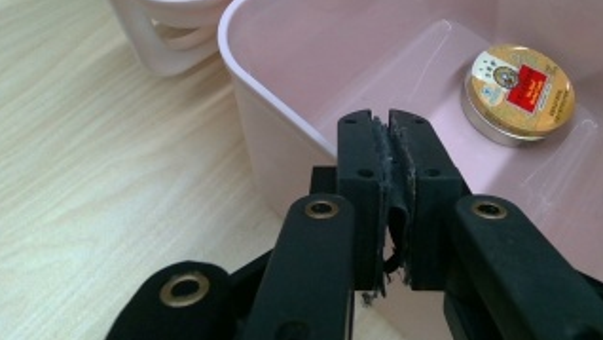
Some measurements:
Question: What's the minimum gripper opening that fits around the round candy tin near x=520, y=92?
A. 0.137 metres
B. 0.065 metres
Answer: B

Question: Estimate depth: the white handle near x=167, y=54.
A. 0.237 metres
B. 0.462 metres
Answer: A

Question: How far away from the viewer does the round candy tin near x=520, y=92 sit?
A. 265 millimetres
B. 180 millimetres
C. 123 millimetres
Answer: A

